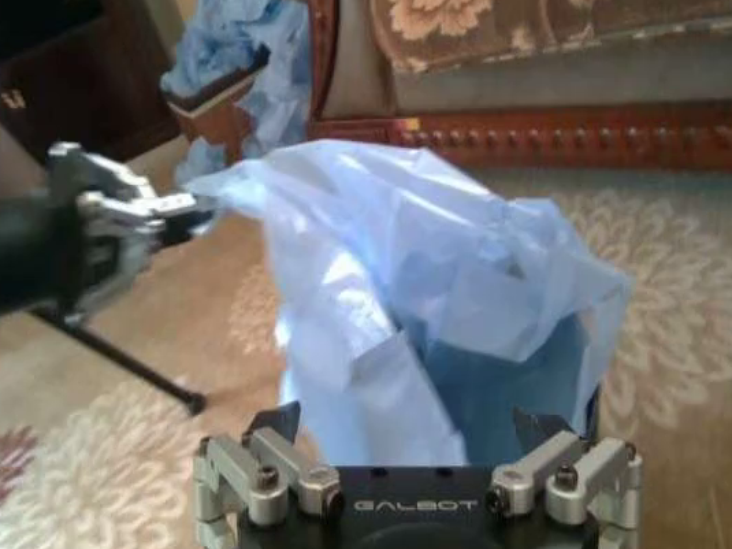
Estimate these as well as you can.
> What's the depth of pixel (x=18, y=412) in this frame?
0.966 metres.
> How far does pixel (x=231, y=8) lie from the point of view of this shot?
1.404 metres.
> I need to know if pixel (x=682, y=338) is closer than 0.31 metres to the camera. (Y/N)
N.
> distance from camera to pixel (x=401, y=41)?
0.765 metres.
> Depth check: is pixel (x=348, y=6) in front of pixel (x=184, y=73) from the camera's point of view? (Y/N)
Y.
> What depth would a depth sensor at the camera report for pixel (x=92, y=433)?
0.838 metres.
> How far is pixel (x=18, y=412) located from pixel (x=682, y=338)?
1.240 metres.
